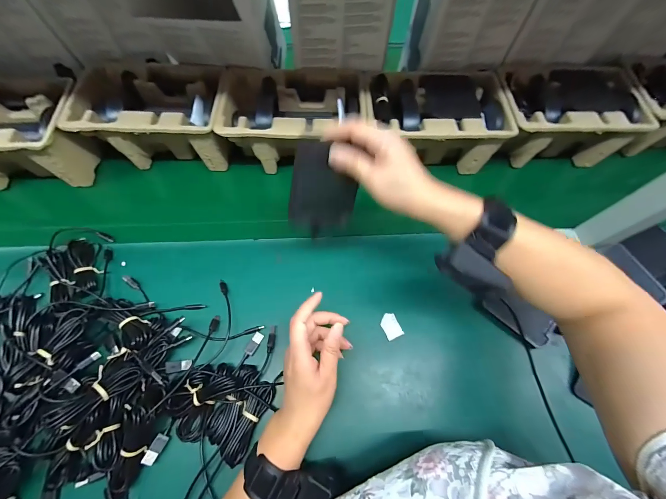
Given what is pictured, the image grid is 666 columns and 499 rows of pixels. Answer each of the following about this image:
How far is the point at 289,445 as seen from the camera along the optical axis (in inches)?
11.06

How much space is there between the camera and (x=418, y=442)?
35.1 centimetres

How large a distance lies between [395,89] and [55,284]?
0.58 meters

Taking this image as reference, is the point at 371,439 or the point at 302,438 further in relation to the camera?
the point at 371,439

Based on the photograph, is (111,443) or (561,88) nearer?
(111,443)

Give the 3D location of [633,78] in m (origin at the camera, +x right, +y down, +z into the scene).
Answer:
(0.511, -0.291, 0.486)

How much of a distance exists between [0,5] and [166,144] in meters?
0.28

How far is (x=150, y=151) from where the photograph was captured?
50.7 cm

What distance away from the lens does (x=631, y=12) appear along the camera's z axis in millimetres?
447

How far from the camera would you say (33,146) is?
395mm

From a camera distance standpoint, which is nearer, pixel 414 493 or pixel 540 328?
pixel 414 493

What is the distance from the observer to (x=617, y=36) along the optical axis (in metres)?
0.48

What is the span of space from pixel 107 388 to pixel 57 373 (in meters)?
0.07

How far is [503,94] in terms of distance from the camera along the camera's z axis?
462 millimetres

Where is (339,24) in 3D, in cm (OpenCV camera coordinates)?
(1.0, -33.1, 42.0)

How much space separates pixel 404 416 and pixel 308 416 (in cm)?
14.3

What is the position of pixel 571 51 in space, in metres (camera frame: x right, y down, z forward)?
(0.417, -0.347, 0.500)

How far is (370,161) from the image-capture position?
28.6cm

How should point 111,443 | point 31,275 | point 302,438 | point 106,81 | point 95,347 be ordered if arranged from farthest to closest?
1. point 106,81
2. point 31,275
3. point 95,347
4. point 111,443
5. point 302,438

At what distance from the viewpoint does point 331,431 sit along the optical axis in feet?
1.17

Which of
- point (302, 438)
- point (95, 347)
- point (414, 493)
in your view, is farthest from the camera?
point (95, 347)

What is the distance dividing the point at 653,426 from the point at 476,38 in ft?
1.77

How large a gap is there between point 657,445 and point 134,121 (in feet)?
2.06
